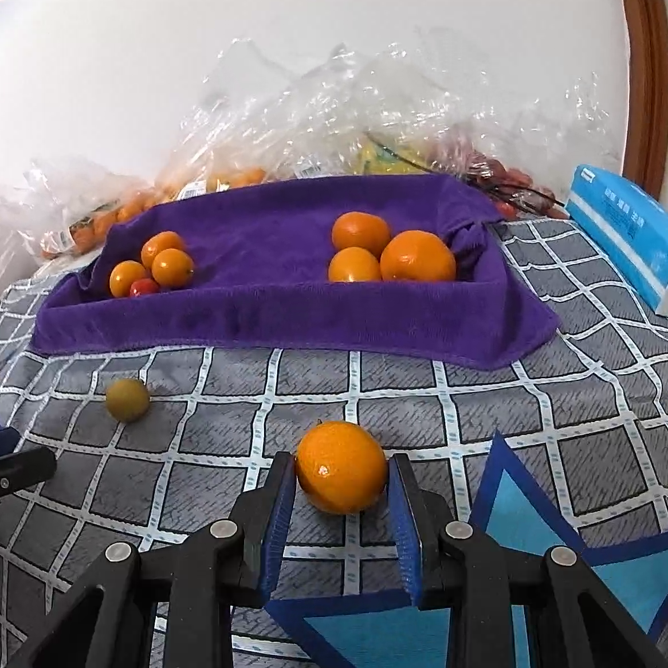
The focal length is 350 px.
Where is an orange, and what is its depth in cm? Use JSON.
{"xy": [342, 465], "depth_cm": 10.7}
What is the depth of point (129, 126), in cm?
37.6
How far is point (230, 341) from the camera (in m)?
0.194
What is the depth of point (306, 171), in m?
0.340
